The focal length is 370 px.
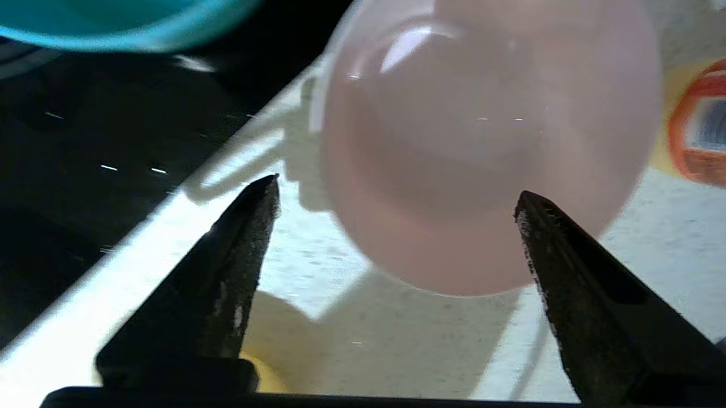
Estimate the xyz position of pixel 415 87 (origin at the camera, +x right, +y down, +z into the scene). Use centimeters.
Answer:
(2.2, -5.4, 16.4)

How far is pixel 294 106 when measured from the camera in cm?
15.3

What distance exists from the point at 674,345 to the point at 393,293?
14.1cm

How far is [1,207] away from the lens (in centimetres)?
14.2

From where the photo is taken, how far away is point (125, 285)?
162 millimetres

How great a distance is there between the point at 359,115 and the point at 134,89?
88 millimetres

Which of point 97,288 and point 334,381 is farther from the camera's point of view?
point 334,381

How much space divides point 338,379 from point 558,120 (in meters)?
0.174

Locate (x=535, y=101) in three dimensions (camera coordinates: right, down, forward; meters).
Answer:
(0.080, -0.050, 0.172)

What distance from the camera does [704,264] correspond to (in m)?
0.232

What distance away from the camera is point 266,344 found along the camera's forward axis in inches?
7.29

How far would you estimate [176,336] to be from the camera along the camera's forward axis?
0.204 ft

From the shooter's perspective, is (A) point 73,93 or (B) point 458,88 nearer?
(A) point 73,93

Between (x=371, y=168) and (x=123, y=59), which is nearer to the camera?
(x=123, y=59)

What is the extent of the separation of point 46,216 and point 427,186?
0.530 feet

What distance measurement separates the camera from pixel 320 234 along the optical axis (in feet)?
0.568

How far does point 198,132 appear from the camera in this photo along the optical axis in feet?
0.483

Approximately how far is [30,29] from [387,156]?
0.406 ft

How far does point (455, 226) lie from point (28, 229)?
18.2 centimetres

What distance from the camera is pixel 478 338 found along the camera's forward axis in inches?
8.57

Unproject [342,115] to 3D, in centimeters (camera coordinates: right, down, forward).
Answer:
(-1.0, -4.0, 16.1)
